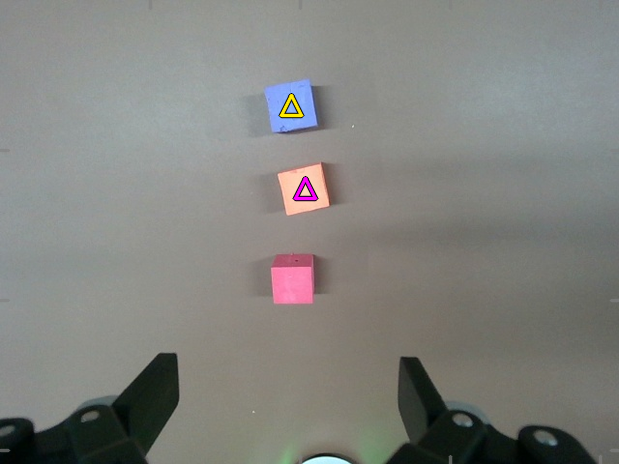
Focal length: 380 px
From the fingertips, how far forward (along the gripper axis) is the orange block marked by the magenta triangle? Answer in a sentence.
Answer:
To be level with the orange block marked by the magenta triangle, the gripper must still advance 36.7 cm.
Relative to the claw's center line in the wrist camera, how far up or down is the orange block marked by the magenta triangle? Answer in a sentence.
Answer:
The up/down move of the end effector in its own frame that lines it up with the orange block marked by the magenta triangle is 9.6 cm up.
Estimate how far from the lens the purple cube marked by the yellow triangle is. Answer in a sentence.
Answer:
The depth of the purple cube marked by the yellow triangle is 49.4 cm.
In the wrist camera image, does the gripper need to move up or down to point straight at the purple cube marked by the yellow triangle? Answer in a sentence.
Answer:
In the gripper's camera frame, the direction toward the purple cube marked by the yellow triangle is up.
